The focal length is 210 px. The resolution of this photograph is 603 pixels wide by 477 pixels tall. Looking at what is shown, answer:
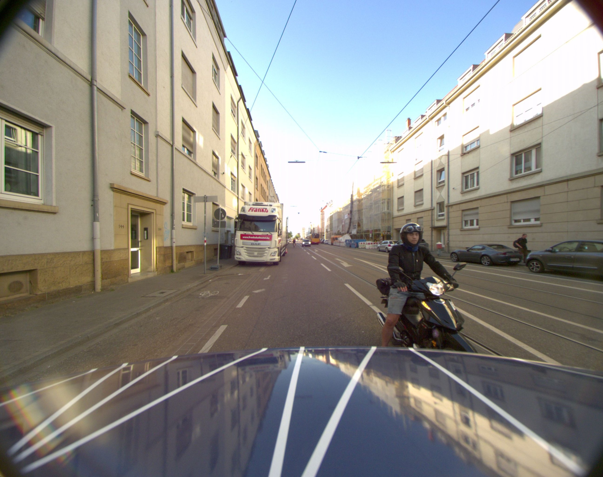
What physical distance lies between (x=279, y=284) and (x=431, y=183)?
72.9ft

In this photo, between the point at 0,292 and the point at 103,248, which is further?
the point at 103,248

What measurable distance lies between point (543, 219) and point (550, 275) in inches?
198

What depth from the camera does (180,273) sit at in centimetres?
966

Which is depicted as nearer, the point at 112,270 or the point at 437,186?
the point at 112,270

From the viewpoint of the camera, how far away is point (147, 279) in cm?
758

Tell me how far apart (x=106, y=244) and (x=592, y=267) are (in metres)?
16.3

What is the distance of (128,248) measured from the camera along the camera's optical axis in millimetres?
6892

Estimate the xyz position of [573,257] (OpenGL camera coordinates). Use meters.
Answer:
(10.66, -0.63, -8.35)

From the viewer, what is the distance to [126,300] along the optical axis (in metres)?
5.46

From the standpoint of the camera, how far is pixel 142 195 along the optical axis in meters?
7.47

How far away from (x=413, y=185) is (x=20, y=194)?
1170 inches

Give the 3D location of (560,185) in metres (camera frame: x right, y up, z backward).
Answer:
(14.20, 3.04, -11.68)

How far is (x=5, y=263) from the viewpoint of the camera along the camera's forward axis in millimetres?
3880

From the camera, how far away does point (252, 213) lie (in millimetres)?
11625

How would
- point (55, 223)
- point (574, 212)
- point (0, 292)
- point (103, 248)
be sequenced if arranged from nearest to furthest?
point (0, 292), point (55, 223), point (103, 248), point (574, 212)

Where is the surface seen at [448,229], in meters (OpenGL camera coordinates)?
(13.87, 1.10, -20.16)

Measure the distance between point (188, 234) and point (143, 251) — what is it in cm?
293

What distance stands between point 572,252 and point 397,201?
73.2ft

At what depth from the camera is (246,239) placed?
11422mm

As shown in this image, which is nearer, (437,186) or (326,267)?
(326,267)

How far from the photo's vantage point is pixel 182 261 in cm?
1002

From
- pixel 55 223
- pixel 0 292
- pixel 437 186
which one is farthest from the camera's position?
pixel 437 186
